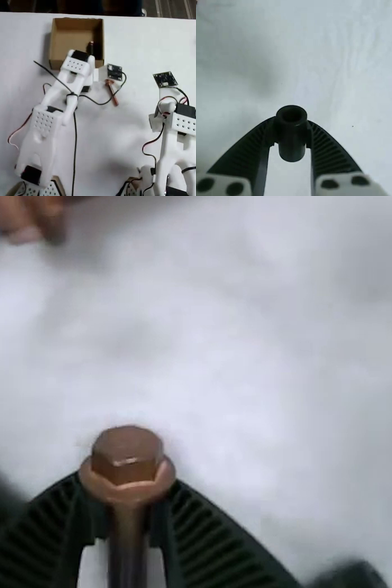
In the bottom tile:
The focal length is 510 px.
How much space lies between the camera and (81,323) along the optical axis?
105mm

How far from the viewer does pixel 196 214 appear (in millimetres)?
99

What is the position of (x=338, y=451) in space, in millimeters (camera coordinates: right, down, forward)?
(32, 14, 118)

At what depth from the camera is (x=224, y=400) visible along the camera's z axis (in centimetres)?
11.2

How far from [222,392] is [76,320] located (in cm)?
3.5

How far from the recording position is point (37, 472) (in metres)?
0.116

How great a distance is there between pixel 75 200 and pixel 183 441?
2.16 inches

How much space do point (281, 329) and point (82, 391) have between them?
0.044 metres

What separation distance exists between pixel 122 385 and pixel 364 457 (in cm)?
5.8

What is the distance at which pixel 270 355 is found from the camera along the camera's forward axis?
109 mm

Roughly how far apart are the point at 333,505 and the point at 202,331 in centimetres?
5.3

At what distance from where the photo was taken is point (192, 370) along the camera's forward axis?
109 millimetres

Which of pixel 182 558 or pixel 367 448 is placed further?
pixel 367 448

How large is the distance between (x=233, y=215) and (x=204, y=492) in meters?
0.061

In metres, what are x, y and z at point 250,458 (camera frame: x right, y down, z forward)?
(0.012, 0.015, 0.118)

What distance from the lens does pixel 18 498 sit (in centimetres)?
11.9

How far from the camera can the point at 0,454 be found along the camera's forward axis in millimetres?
114

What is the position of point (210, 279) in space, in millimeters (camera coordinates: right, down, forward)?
(3, -23, 103)

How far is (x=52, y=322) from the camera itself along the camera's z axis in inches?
4.10
